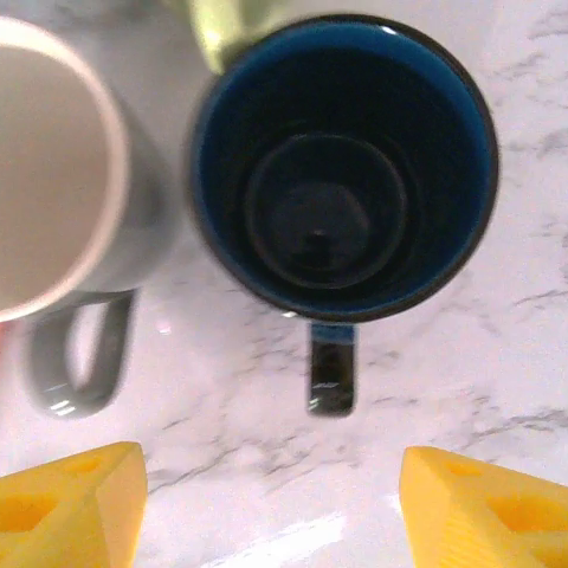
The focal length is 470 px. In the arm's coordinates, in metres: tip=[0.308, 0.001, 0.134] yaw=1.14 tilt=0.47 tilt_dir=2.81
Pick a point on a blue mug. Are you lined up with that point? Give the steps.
Blue mug: pixel (342, 166)
Where the gripper would land: (289, 375)
Error right in the picture ≈ 0.025 m
Error up in the picture ≈ 0.095 m
Picture right, in the arm's axes = (cos(yaw), sin(yaw)) = (cos(1.14), sin(1.14)) = (0.418, 0.909)
Picture up, in the arm's axes = (-sin(yaw), cos(yaw)) = (-0.909, 0.418)
Move = error right · picture right + error up · picture up = 0.025 · (0.418, 0.909) + 0.095 · (-0.909, 0.418) = (-0.076, 0.062) m
Goal = tip + move = (0.308, 0.001) + (-0.076, 0.062) = (0.232, 0.063) m
Length of the move = √((-0.076)² + 0.062²) = 0.098 m
Lined up (within 0.02 m)? 0.098 ≥ 0.02, so no
